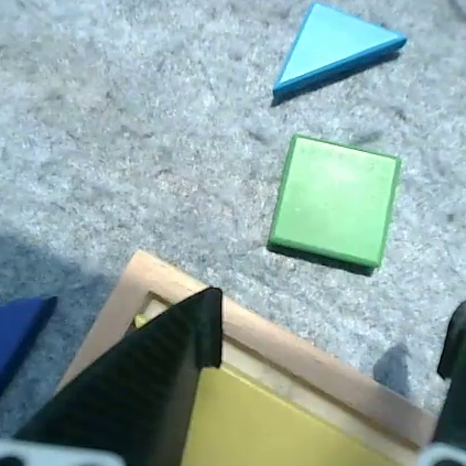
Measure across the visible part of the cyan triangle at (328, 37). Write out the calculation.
Physical size ≈ 2.4 cm
Opposite edges: (315, 4), (342, 72)
Size in pixels = √((342 − 315)² + (72 − 4)²) = 73 px
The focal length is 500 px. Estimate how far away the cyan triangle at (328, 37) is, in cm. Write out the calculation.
Depth = focal length × physical size / size in pixels = 500 × 2.4 / 73 = 16.4 cm
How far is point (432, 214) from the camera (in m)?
0.16
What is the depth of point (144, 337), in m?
0.10
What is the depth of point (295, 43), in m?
0.16
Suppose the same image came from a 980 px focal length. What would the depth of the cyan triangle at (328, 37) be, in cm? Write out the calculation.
Depth = focal length × physical size / size in pixels = 980 × 2.4 / 73 = 32.2 cm
